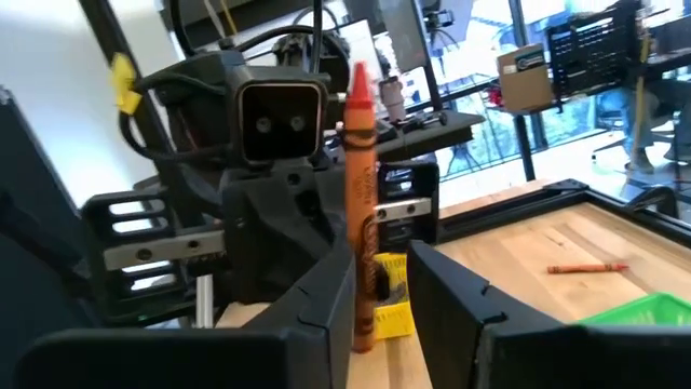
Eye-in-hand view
(1) For a person standing where the camera is and facing the same way, which hand, right or left, is farther from the green basket @ column 659, row 309?
Solution: left
(2) Swinging the camera to the right, is the green basket @ column 659, row 309 lost from view earlier or later than the middle of the current shot?
Solution: later
